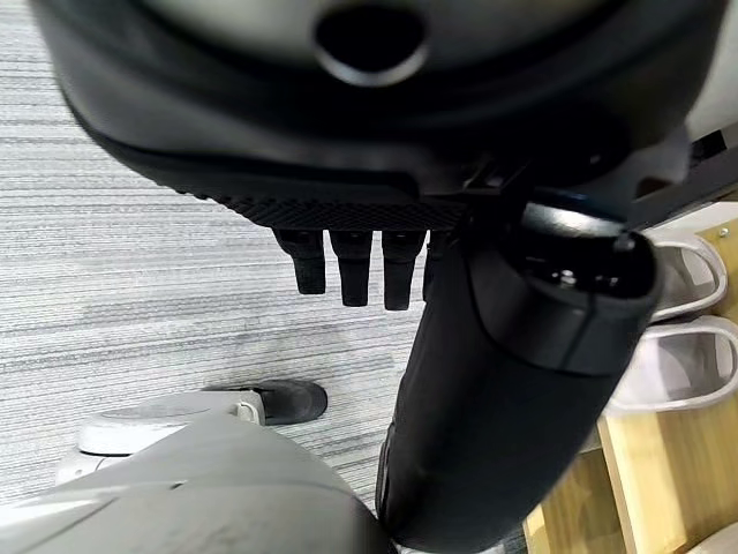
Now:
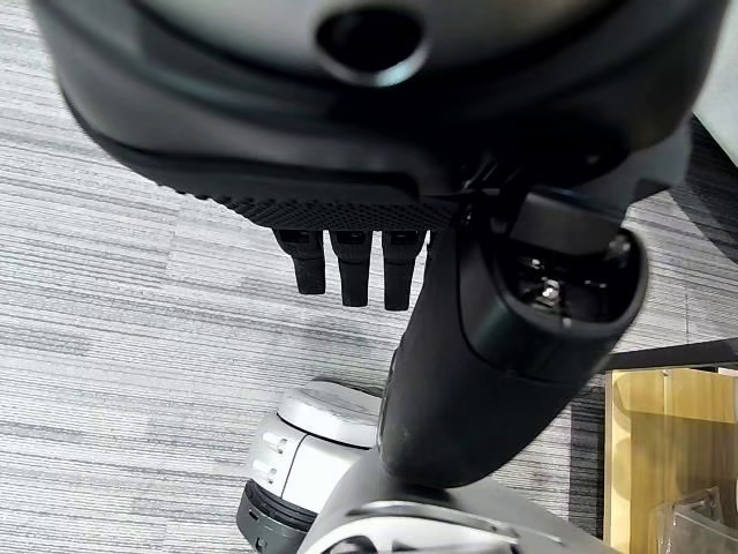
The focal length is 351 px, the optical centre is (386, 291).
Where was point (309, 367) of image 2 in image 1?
[190, 378]
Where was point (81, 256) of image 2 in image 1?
out of view
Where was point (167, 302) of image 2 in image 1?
[4, 358]
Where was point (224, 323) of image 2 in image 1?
[78, 362]
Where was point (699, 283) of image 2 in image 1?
hidden
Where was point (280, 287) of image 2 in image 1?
[133, 308]
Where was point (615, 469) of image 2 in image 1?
hidden
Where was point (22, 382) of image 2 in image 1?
out of view
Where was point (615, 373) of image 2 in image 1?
hidden
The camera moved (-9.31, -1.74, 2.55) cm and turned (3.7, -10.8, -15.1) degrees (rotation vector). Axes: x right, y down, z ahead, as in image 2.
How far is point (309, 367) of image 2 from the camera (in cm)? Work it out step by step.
Match in image 1: (190, 378)
Lens distortion: small
Corrected for the turn = (190, 378) rotated by (-3.7, 10.8, 15.1) degrees = (250, 351)
Parallax in x = 250 - 309 = -59 px
Pixels from centre = 250 - 386 = -136 px
Depth = (focal length * move right - pixels from centre * move ahead) / parallax = (351 * (-9.31) - (-136) * 2.55) / (-59) = (-3267.81 - (-346.8)) / (-59) = -2921.01 / (-59) = 49.5 cm
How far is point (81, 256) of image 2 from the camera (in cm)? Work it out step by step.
Match in image 1: out of view, so can't triangulate
Depth: about 46.5 cm
